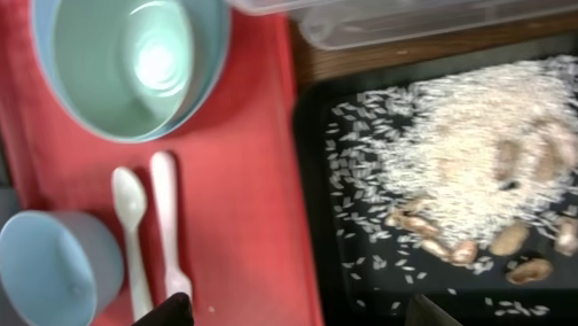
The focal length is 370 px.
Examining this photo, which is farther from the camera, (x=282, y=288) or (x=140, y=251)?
(x=140, y=251)

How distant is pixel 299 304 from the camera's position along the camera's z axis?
11.61 inches

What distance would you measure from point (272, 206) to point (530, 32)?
20.4cm

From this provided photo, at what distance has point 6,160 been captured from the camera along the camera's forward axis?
37.5 cm

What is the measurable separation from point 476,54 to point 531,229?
0.379ft

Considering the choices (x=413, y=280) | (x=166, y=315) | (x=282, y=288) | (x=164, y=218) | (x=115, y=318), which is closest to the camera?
(x=166, y=315)

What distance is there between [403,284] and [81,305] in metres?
0.308

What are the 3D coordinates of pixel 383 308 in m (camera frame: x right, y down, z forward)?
(0.071, 0.109, 0.273)

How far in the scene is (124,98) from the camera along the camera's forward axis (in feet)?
1.015

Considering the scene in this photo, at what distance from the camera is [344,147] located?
264 millimetres

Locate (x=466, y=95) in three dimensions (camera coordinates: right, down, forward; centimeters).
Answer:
(11.1, -4.2, 23.1)

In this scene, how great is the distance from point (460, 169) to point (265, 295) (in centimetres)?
18.0

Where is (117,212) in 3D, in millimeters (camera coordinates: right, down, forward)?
(-158, 46, 345)

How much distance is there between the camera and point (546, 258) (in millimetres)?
229

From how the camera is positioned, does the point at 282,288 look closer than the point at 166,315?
No

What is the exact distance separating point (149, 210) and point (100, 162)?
0.066m

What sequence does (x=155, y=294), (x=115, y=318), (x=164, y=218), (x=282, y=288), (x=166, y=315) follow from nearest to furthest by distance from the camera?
(x=166, y=315), (x=282, y=288), (x=164, y=218), (x=155, y=294), (x=115, y=318)

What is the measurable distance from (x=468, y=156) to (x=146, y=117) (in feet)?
0.794

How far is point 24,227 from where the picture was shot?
0.346 m

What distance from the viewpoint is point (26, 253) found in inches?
14.12

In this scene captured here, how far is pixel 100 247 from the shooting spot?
1.063ft

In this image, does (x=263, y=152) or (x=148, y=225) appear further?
(x=148, y=225)

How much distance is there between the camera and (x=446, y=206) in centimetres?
24.4
